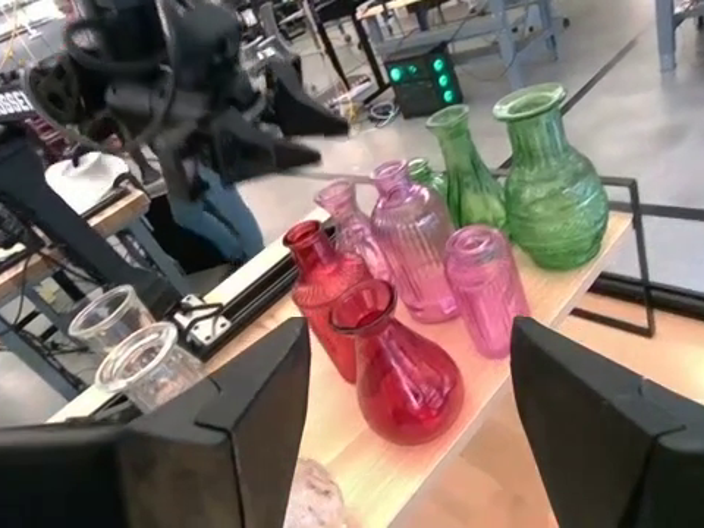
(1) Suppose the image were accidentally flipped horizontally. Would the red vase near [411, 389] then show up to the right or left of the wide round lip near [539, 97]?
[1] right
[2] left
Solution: [1] right
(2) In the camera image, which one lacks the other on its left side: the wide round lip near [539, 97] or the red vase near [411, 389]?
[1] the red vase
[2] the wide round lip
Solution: [1] the red vase
